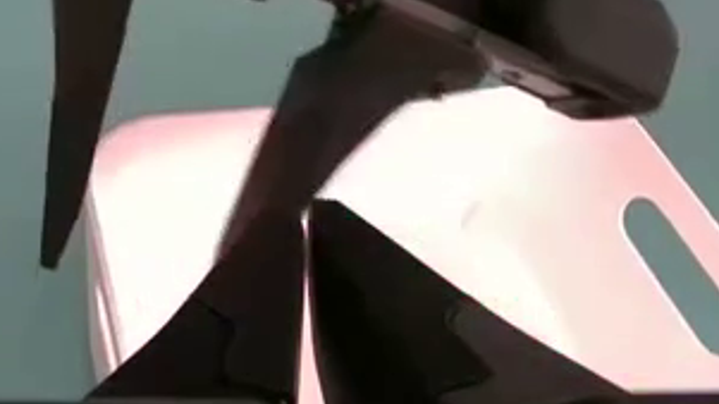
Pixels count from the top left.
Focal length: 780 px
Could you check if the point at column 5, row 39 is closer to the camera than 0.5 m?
yes
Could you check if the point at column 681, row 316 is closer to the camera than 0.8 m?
yes
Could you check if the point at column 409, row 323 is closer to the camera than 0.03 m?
no
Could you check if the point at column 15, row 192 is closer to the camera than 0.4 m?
yes
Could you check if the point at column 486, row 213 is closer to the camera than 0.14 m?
no
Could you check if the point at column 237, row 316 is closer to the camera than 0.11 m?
yes
